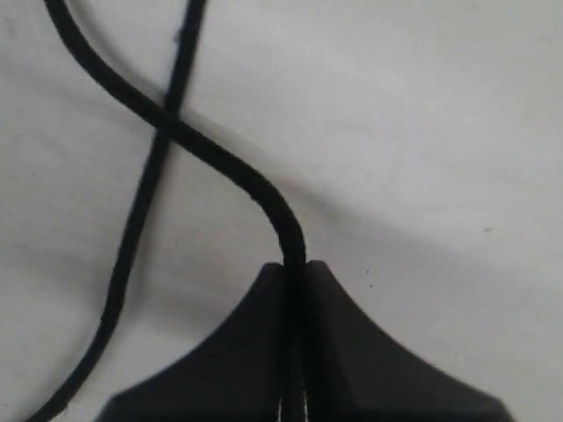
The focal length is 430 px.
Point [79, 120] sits 17.0 cm from the camera.
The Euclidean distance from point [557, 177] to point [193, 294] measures 16.8 cm.
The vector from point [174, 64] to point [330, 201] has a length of 8.4 cm.
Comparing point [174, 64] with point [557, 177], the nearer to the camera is point [174, 64].
